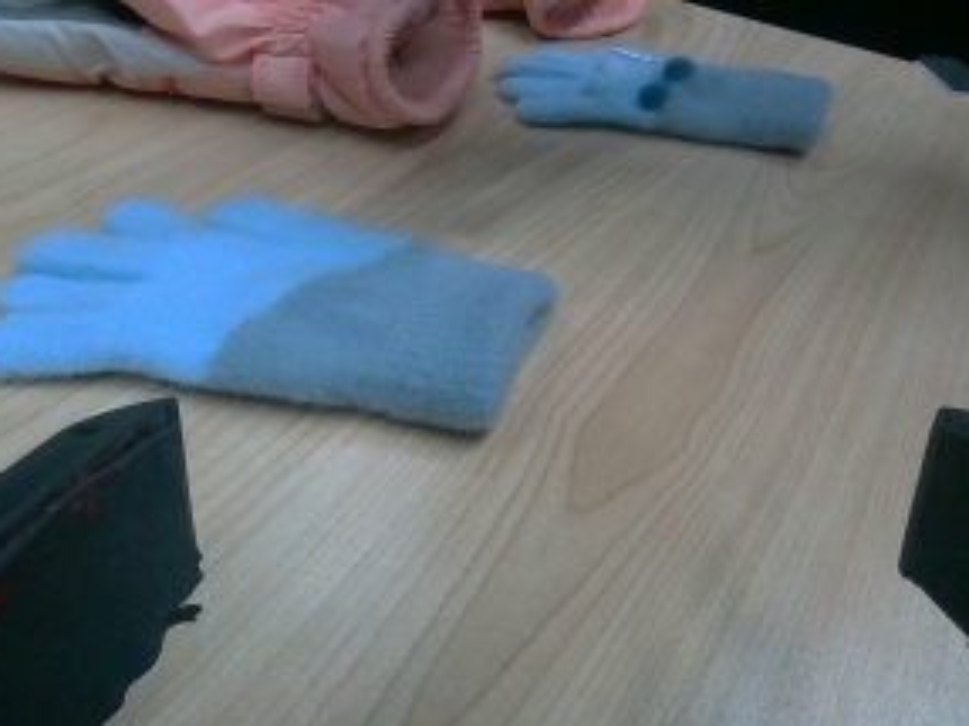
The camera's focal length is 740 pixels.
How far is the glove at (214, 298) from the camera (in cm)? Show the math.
True size ~ 13.8 cm
Edges: (12, 276), (539, 335)
Apparent size = sqrt((539 - 12)**2 + (335 - 276)**2) = 530 px
Distance = focal length * true size / apparent size = 740 * 13.8 / 530 = 19.3 cm
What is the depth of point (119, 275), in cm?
18.7
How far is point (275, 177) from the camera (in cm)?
24.4
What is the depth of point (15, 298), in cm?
18.1
